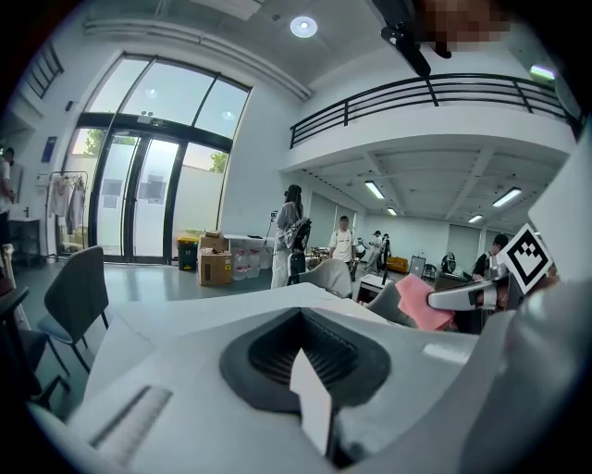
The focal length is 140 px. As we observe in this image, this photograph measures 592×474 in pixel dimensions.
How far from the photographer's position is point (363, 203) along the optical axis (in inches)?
210.28

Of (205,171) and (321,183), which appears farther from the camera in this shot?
(321,183)

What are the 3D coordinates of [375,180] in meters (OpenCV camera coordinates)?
(1.836, -1.416, 2.934)

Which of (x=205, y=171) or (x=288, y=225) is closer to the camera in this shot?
(x=288, y=225)

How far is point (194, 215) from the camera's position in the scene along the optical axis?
2.27 meters

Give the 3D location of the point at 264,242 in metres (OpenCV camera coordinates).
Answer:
(-0.648, 0.049, 2.651)

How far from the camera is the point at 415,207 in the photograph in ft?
13.42

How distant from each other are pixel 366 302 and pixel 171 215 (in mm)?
3426

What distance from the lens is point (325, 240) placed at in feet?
15.06

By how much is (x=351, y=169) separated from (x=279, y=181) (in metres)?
1.65

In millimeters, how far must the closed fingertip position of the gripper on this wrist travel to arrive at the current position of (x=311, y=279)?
1130

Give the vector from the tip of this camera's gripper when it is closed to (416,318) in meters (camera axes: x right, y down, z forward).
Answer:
(0.171, 0.066, 0.046)

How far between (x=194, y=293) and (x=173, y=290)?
305 millimetres

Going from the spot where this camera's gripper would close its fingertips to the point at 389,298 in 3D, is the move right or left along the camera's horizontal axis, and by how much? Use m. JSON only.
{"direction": "right", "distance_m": 0.557}

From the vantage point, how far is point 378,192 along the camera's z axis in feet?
9.65

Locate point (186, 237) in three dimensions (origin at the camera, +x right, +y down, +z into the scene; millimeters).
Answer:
(-2082, -40, 2216)

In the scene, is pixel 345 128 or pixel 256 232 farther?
pixel 256 232

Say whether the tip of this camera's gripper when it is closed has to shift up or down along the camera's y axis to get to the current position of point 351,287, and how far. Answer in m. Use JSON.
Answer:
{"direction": "down", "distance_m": 0.291}

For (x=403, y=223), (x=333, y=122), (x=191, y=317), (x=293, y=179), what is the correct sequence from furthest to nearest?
(x=403, y=223) > (x=293, y=179) > (x=333, y=122) > (x=191, y=317)

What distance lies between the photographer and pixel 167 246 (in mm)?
1993

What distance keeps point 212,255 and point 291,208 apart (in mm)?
1289

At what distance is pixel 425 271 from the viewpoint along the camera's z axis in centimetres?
371.1

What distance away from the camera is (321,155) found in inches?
84.89

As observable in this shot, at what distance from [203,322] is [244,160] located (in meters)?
2.95

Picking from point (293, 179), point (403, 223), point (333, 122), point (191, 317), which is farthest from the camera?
point (403, 223)

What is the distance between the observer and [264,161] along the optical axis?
271.8cm

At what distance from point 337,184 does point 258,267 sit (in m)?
3.27
